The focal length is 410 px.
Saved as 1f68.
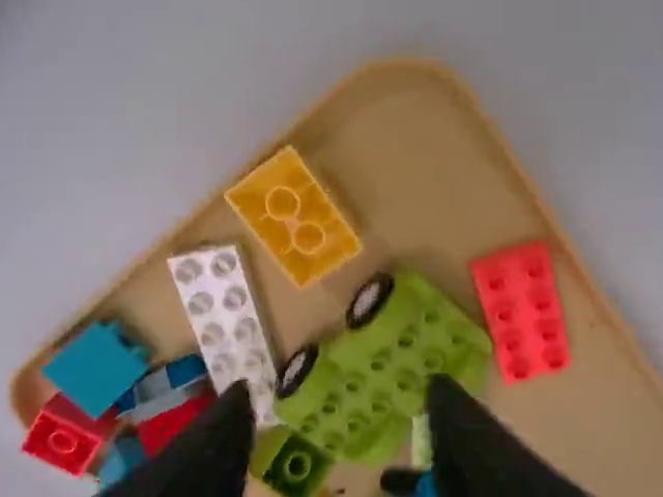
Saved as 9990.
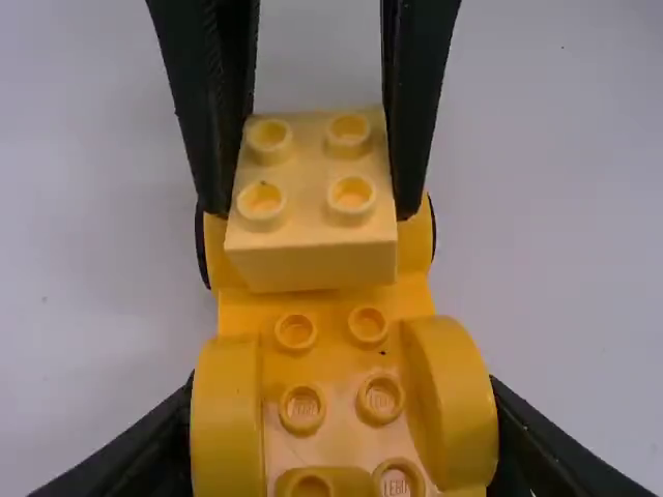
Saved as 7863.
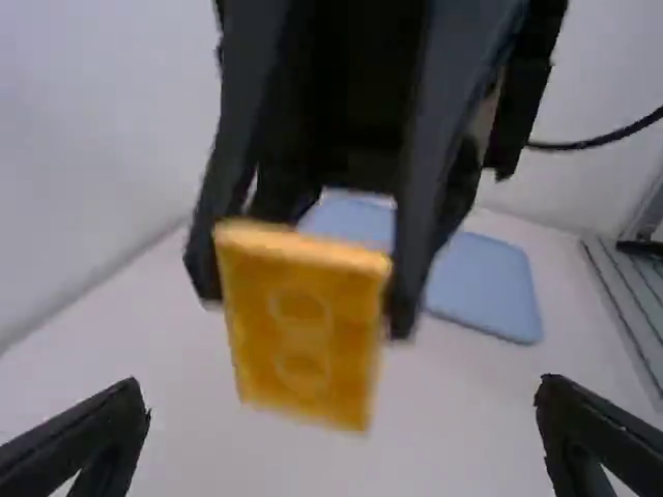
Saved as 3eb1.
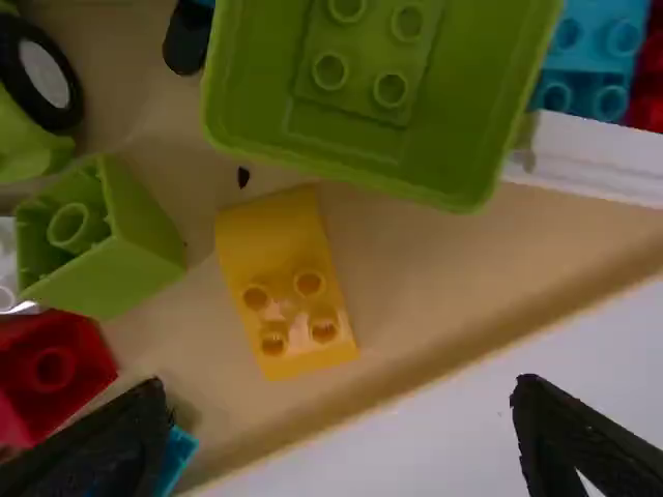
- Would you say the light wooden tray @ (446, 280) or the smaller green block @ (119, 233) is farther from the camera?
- the light wooden tray
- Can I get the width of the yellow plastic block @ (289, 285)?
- roughly 3.1 cm
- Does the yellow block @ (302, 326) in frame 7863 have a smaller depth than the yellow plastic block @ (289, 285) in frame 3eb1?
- yes
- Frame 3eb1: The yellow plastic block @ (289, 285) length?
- roughly 5.8 cm
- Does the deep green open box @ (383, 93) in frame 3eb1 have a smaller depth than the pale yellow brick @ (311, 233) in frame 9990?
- no
